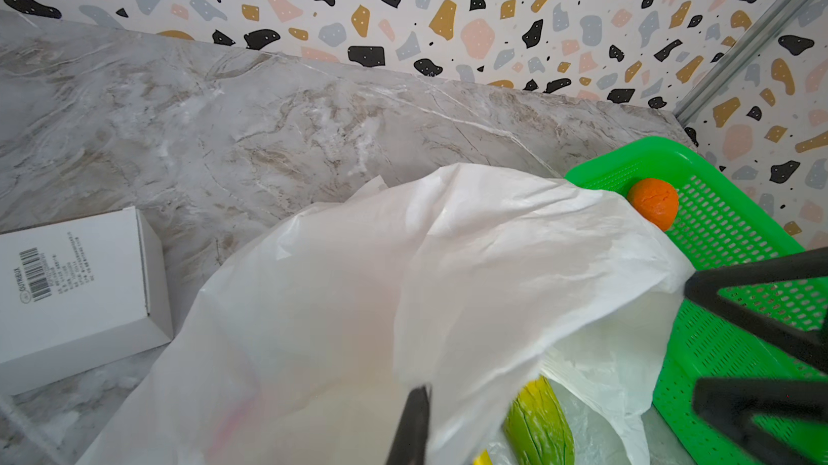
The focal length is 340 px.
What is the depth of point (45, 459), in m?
0.216
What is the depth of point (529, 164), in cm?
49.7
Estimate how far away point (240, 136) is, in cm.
38.9
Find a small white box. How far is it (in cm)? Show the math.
Pixel: (63, 299)
Endpoints: (41, 226), (69, 375)
Span in pixels = √((69 - 41)² + (375 - 226)²) = 152 px
True span ≈ 9.9 cm
Distance = focal length × true span / span in pixels = 340 × 9.9 / 152 = 22.1 cm
